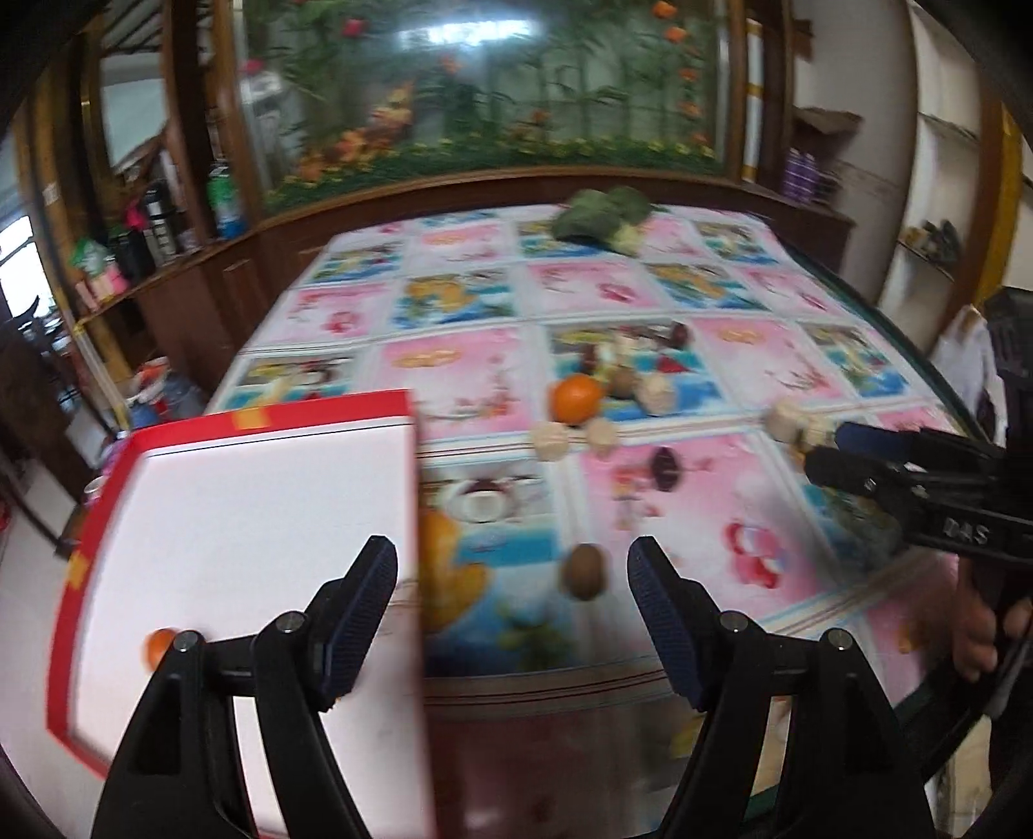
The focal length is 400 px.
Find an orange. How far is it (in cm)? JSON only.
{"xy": [575, 400], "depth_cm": 23.6}
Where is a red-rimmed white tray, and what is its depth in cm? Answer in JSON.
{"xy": [220, 519], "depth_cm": 19.8}
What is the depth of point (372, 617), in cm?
8.6
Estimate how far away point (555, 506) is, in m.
0.21
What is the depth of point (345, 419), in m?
0.25
